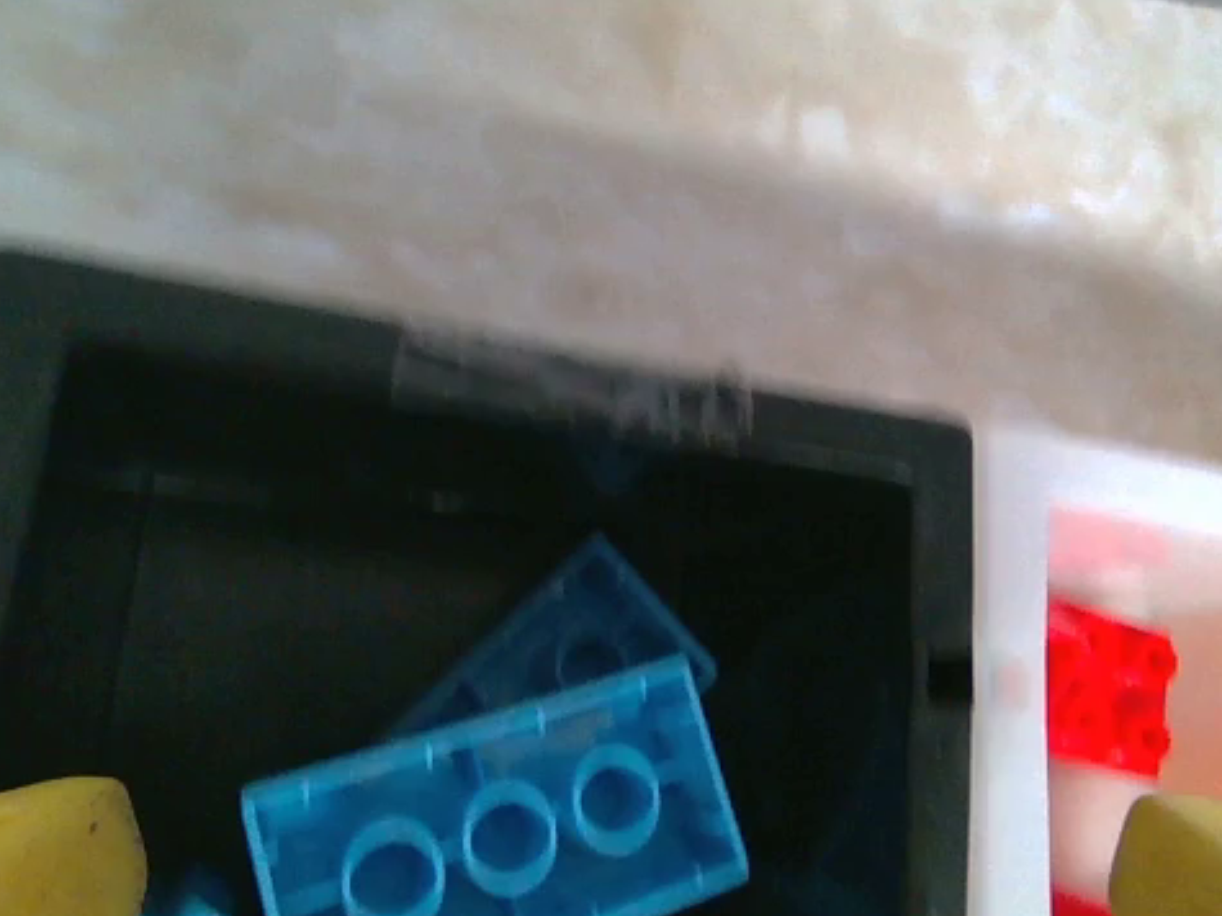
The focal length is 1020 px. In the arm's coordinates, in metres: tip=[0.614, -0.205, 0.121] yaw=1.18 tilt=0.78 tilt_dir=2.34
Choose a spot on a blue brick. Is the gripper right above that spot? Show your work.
Blue brick: pixel (497, 852)
Spot straight below the gripper: (499, 800)
Offset right in the picture: about 0.000 m
Offset up in the picture: about -0.006 m
Picture right, in the arm's axes = (cos(yaw), sin(yaw)) = (cos(1.18), sin(1.18)) = (0.381, 0.925)
Picture up, in the arm's axes = (-sin(yaw), cos(yaw)) = (-0.925, 0.381)
Move = offset right * picture right + offset up * picture up = 0.000 * (0.381, 0.925) + (-0.006) * (-0.925, 0.381) = (0.006, -0.002) m
Target = tip + move = (0.614, -0.205) + (0.006, -0.002) = (0.620, -0.207) m
Distance to move = sqrt(0.006^2 + (-0.002)^2) = 0.006 m
Lined up (within 0.02 m)? 0.006 < 0.02, so yes
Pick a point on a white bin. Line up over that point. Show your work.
White bin: pixel (1012, 693)
Spot straight below the gripper: (499, 800)
Offset right in the picture: about 0.060 m
Offset up in the picture: about 0.015 m
Picture right, in the arm's axes = (cos(yaw), sin(yaw)) = (cos(1.18), sin(1.18)) = (0.381, 0.925)
Picture up, in the arm's axes = (-sin(yaw), cos(yaw)) = (-0.925, 0.381)
Move = offset right * picture right + offset up * picture up = 0.060 * (0.381, 0.925) + 0.015 * (-0.925, 0.381) = (0.009, 0.061) m
Target = tip + move = (0.614, -0.205) + (0.009, 0.061) = (0.623, -0.144) m
Distance to move = sqrt(0.009^2 + 0.061^2) = 0.062 m
Already lined up (within 0.02 m)? 0.062 >= 0.02, so no
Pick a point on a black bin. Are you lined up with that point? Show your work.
Black bin: pixel (21, 487)
Spot straight below the gripper: (499, 800)
Offset right in the picture: about -0.057 m
Offset up in the picture: about 0.033 m
Picture right, in the arm's axes = (cos(yaw), sin(yaw)) = (cos(1.18), sin(1.18)) = (0.381, 0.925)
Picture up, in the arm's axes = (-sin(yaw), cos(yaw)) = (-0.925, 0.381)
Move = offset right * picture right + offset up * picture up = -0.057 * (0.381, 0.925) + 0.033 * (-0.925, 0.381) = (-0.052, -0.040) m
Target = tip + move = (0.614, -0.205) + (-0.052, -0.040) = (0.562, -0.245) m
Distance to move = sqrt((-0.052)^2 + (-0.040)^2) = 0.066 m
Lined up (within 0.02 m)? 0.066 >= 0.02, so no
